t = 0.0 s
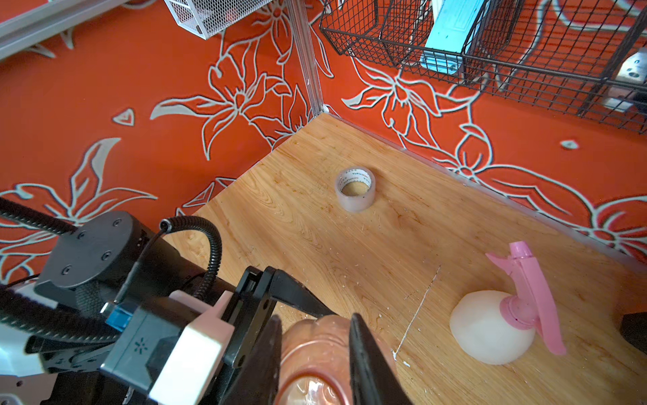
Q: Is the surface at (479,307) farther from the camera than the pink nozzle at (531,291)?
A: yes
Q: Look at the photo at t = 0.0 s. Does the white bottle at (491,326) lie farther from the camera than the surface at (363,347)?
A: yes
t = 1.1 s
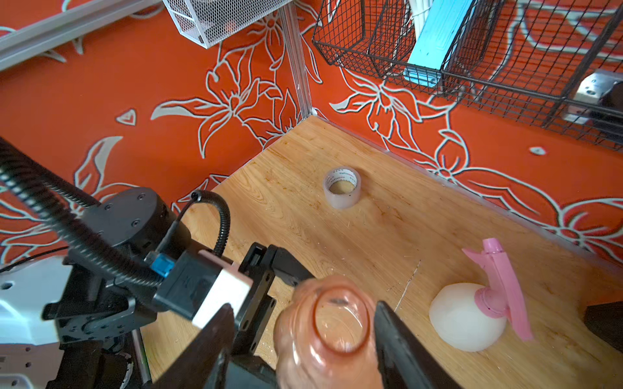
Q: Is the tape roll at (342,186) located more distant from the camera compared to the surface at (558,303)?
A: yes
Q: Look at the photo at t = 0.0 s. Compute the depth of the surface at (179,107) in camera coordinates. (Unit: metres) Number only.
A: 0.546
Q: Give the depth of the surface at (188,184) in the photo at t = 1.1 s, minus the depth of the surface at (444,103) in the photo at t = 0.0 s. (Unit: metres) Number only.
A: 0.208
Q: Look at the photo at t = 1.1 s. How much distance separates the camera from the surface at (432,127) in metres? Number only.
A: 0.503
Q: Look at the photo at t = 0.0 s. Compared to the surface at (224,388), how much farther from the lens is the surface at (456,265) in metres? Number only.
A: 0.262
